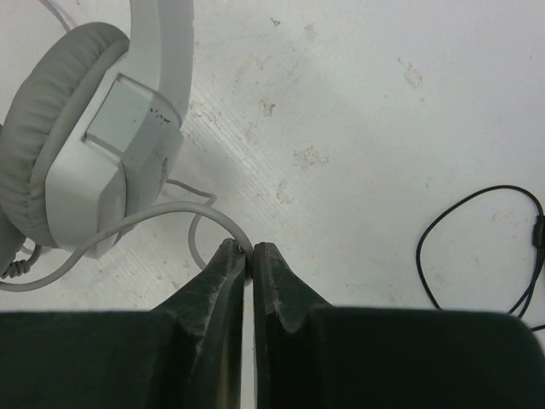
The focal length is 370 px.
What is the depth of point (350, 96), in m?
0.395
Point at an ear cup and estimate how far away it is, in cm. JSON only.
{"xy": [54, 94], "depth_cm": 12.6}
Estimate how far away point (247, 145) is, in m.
0.389
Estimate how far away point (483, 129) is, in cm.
39.5
